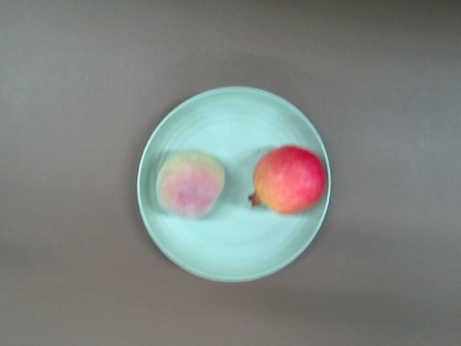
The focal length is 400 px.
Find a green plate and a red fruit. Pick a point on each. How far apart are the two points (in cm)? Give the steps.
Green plate: at (242, 242), depth ~ 50.2 cm
Red fruit: at (289, 175), depth ~ 41.5 cm
Offset in the image plane ~ 8.0 cm
Depth offset = 50.2 - 41.5 = 8.7 cm
Straight-line distance = sqrt(offset in the image plane**2 + depth offset**2) = sqrt(8.0**2 + 8.7**2) = 11.8 cm
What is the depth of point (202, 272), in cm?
50.2
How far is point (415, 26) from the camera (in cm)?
44.3
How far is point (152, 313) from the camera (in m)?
0.533
